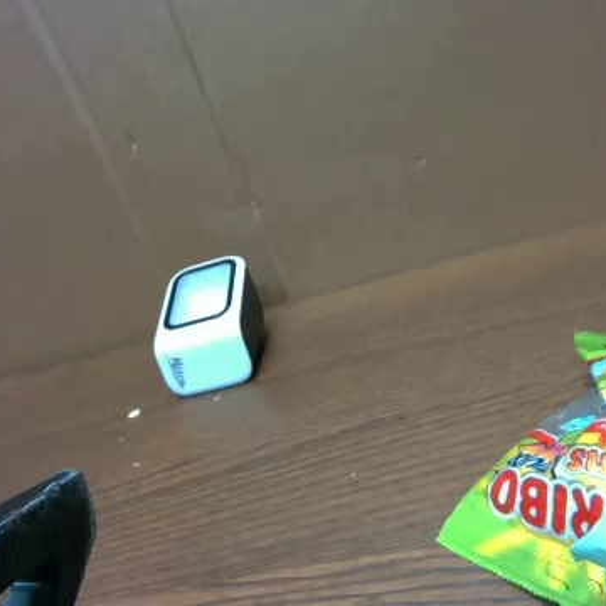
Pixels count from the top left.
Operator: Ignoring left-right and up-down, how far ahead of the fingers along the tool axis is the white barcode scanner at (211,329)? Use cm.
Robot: 37.7 cm.
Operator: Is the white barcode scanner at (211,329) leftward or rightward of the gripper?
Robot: Left.
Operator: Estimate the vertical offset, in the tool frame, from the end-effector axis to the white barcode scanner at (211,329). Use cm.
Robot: 16.3 cm down.
